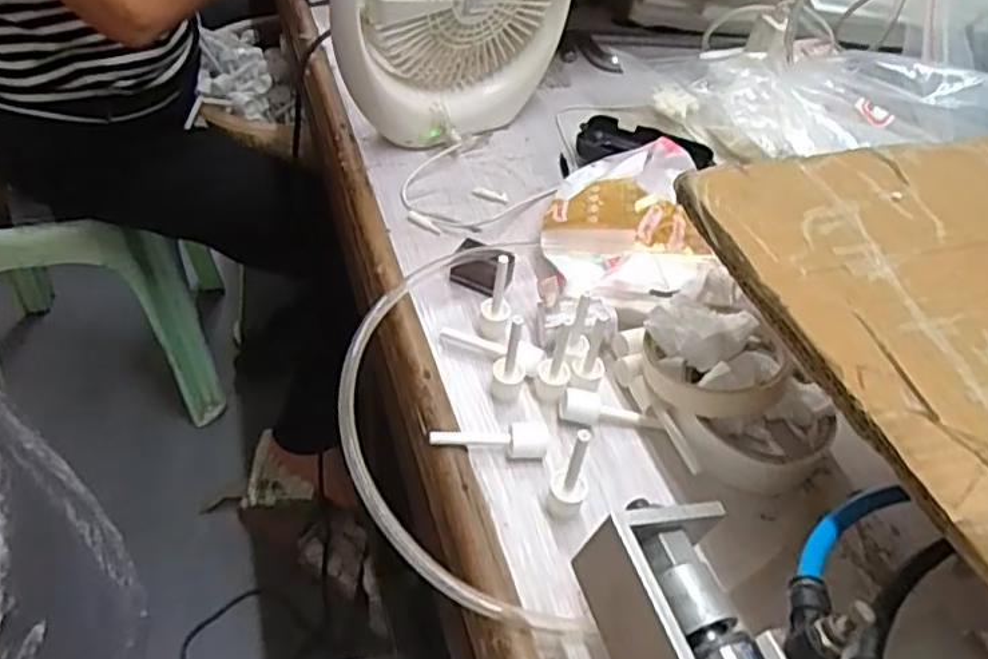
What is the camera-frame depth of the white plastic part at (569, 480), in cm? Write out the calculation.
Edges: (584, 428), (559, 518)
Physical size across the line of sight: about 4.7 cm
Apparent size = sqrt((584 - 559)^2 + (518 - 428)^2) = 93 px
Focal length: about 750 px
Depth = focal length * physical size / apparent size = 750 * 4.7 / 93 = 37.9 cm
